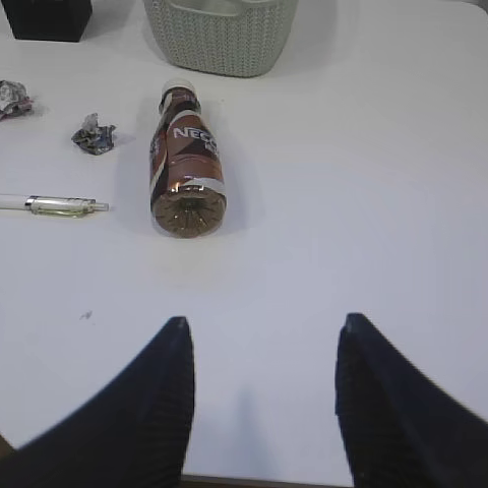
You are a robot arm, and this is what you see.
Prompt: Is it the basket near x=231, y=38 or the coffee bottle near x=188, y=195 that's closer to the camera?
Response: The coffee bottle

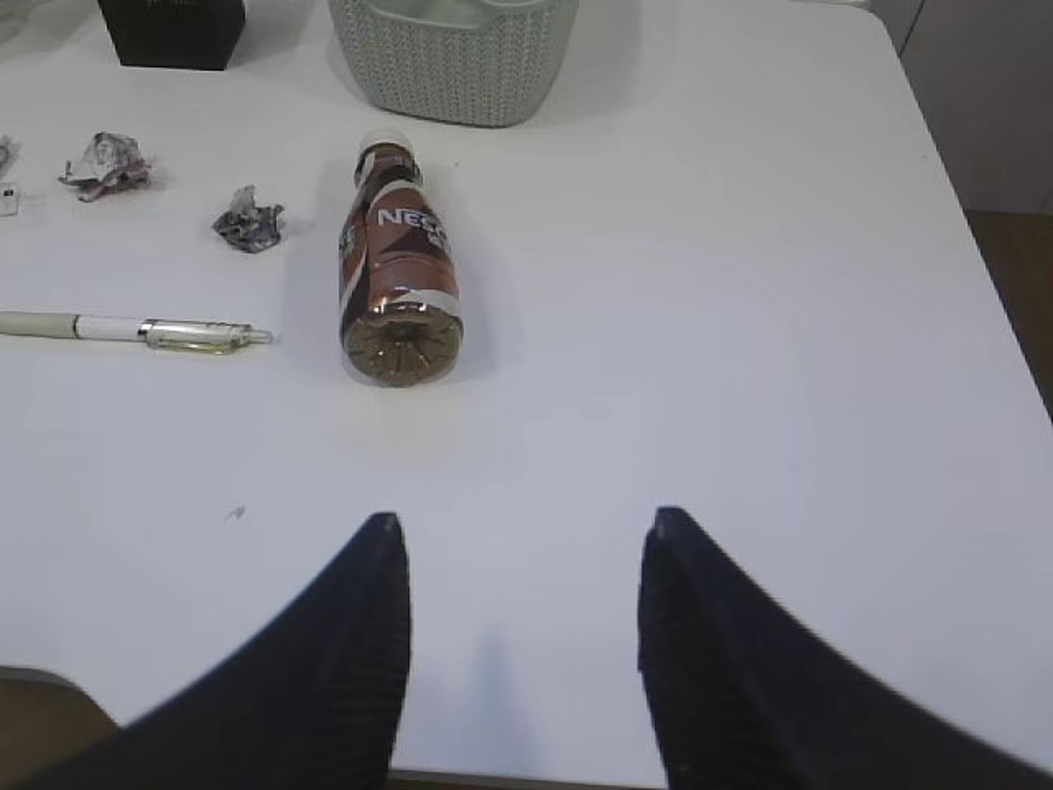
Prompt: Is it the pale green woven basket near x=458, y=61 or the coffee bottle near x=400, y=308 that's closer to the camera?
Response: The coffee bottle

